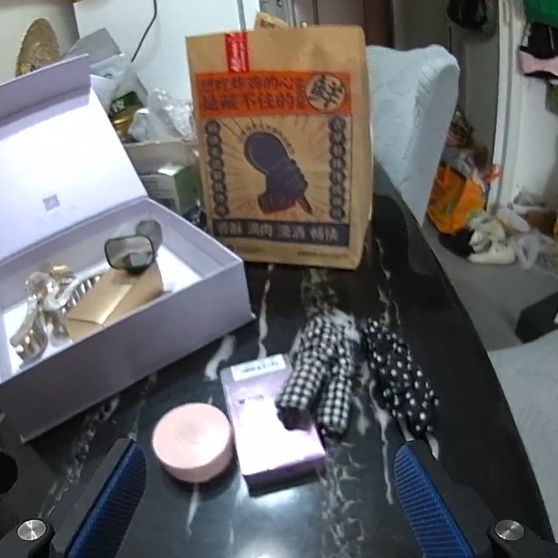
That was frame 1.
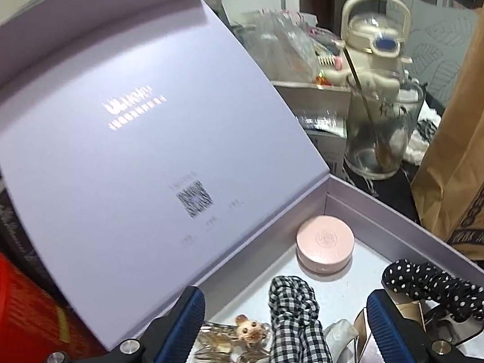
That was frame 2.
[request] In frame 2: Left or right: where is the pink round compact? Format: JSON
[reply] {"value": "right"}
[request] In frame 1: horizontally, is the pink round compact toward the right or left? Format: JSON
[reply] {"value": "left"}
